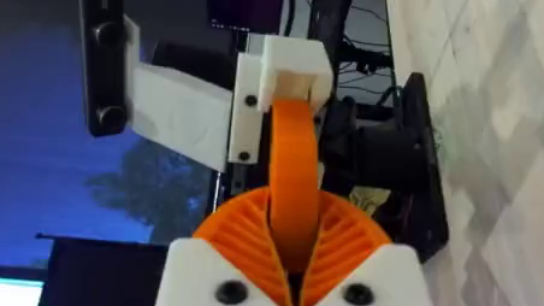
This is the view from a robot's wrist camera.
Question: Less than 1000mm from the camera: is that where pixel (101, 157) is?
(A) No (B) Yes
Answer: A

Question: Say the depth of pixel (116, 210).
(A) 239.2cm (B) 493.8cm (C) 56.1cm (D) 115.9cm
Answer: A

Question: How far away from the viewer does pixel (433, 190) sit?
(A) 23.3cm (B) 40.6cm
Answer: B

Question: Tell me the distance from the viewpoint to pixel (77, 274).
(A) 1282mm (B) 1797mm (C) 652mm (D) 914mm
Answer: B

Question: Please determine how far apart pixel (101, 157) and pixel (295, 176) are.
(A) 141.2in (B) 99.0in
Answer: B

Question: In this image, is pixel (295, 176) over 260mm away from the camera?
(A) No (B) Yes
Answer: A

